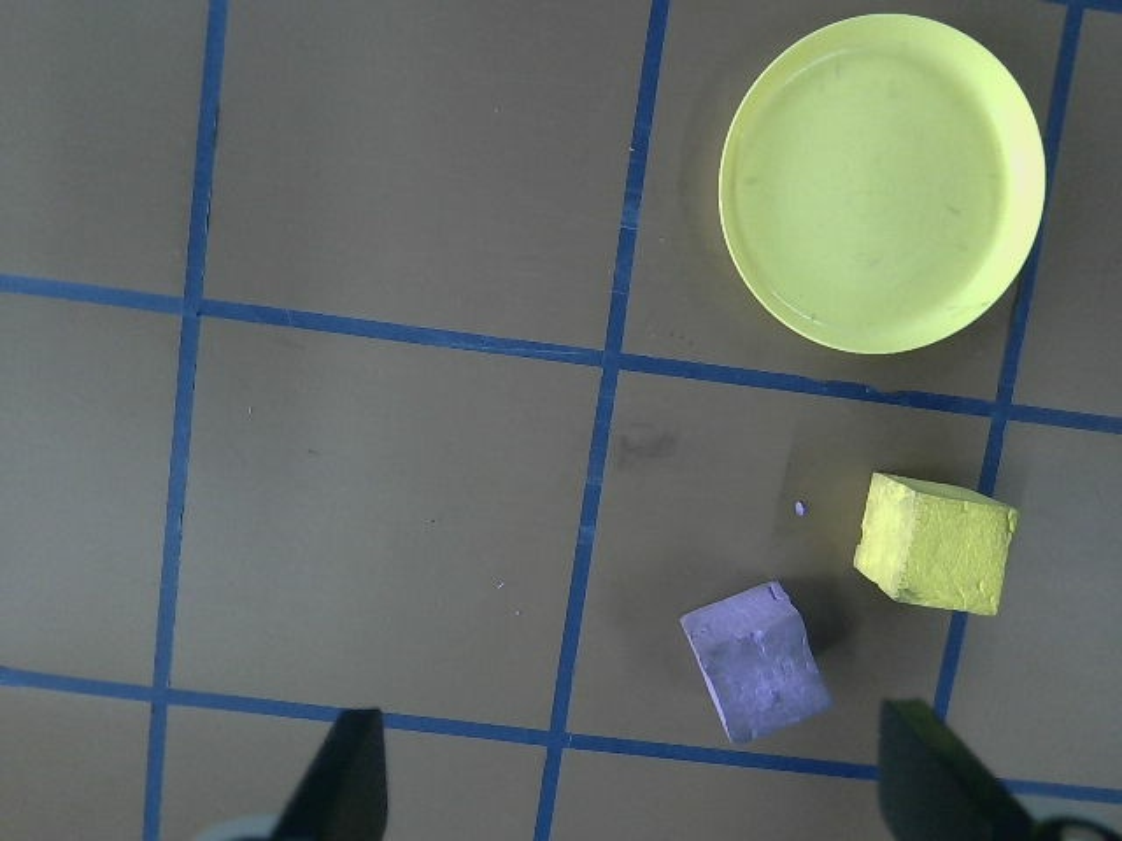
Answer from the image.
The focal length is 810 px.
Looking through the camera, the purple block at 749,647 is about 18 inches away.
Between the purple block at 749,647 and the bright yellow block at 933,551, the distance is 4 inches.
